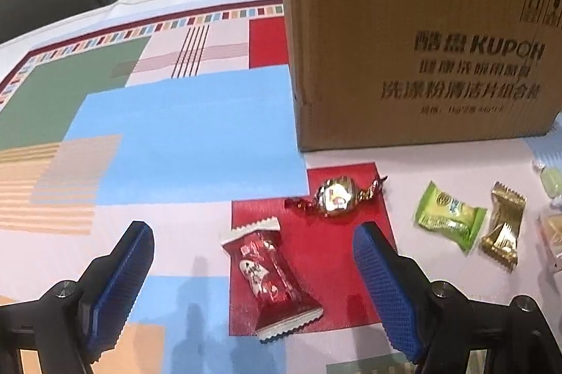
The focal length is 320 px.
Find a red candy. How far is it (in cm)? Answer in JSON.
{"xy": [286, 307], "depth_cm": 13.9}
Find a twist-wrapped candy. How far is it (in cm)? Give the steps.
Pixel: (338, 195)
Endpoints: (294, 206), (382, 185)
Apparent span = √((382 − 294)² + (206 − 185)²) = 90 px
True span ≈ 5.4 cm
Depth = focal length × true span / apparent span = 320 × 5.4 / 90 = 19.2 cm
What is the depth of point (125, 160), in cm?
24.0
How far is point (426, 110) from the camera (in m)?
0.18
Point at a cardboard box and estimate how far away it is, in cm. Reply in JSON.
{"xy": [428, 26], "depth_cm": 14.2}
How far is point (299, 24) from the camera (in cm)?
15.2
